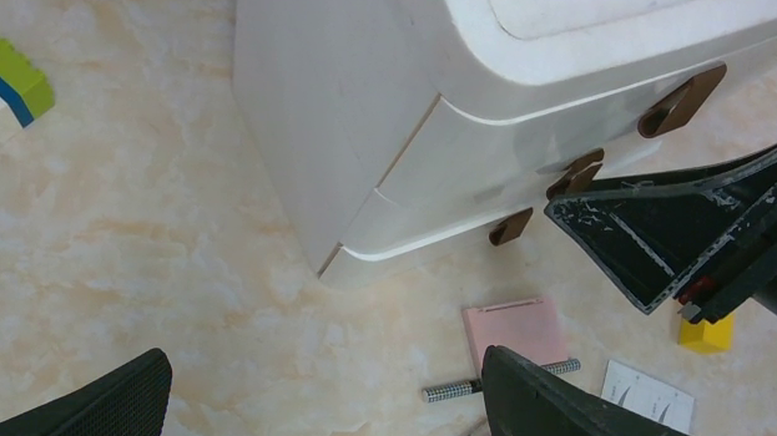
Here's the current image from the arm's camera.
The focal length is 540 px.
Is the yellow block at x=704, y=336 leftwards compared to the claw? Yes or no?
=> No
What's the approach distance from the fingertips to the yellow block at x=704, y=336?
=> 6.5 inches ahead.
